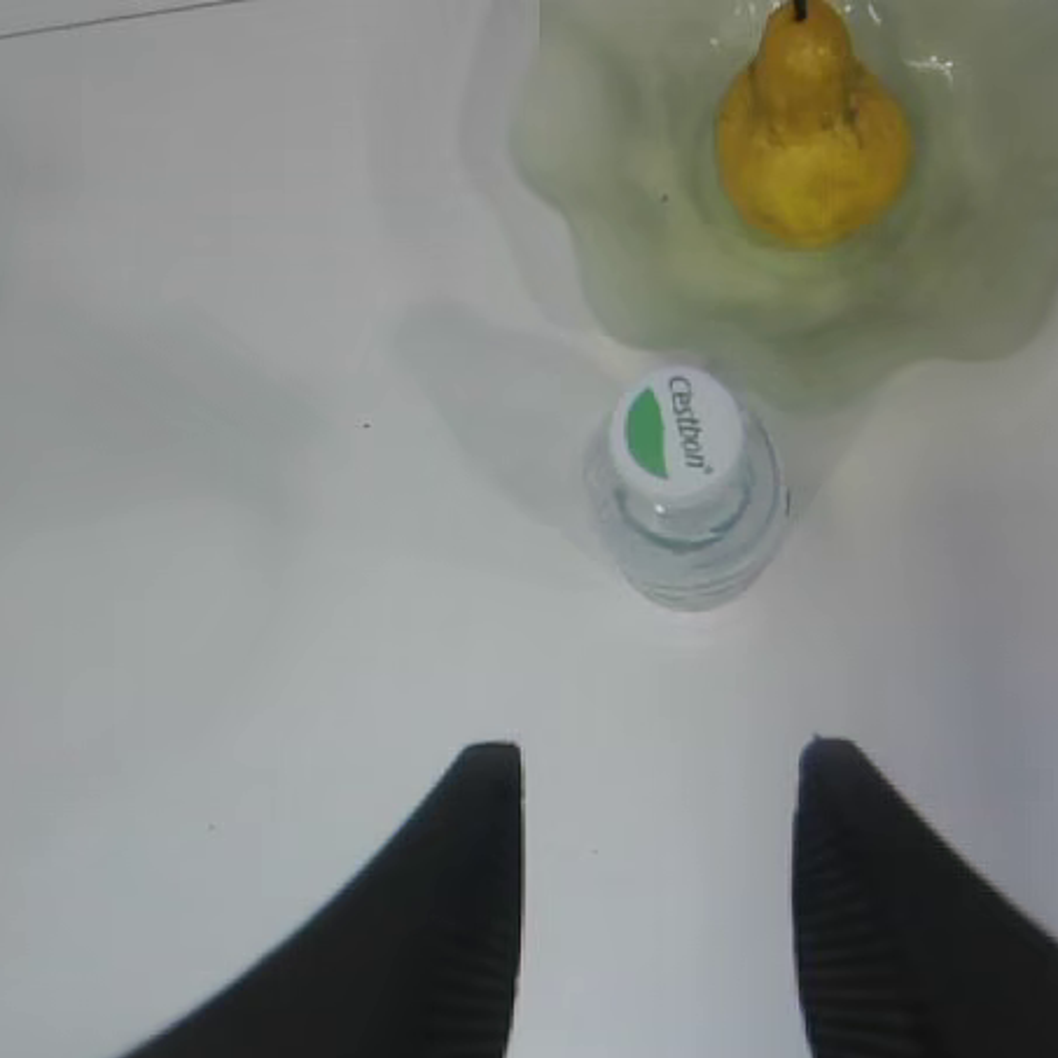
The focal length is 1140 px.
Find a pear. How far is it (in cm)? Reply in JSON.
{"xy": [813, 152], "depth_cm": 39.5}
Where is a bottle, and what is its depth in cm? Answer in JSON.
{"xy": [683, 479], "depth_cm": 26.1}
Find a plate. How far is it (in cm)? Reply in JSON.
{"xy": [589, 211], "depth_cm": 42.9}
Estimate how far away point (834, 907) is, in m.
0.100
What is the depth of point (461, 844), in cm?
9.4
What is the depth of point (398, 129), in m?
0.472
